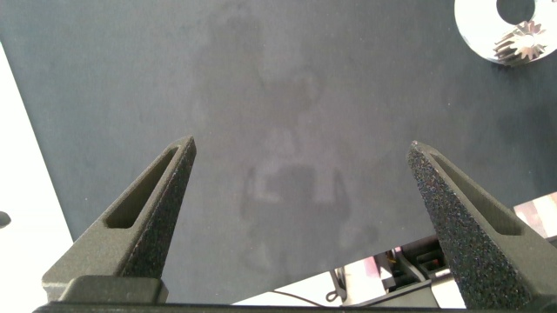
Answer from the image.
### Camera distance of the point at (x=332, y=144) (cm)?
~35.0 centimetres.

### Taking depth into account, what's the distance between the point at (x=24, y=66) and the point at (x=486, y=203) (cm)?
~49.2 centimetres.

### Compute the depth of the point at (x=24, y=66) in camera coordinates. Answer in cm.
~35.8 centimetres.

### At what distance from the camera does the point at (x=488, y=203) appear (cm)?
~8.8 centimetres.

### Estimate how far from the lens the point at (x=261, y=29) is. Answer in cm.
~34.8 centimetres.

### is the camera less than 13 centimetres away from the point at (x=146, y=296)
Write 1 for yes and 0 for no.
1

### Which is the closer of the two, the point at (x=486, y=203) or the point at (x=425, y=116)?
The point at (x=486, y=203).

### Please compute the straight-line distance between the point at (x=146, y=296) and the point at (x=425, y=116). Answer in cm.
~36.1 centimetres.

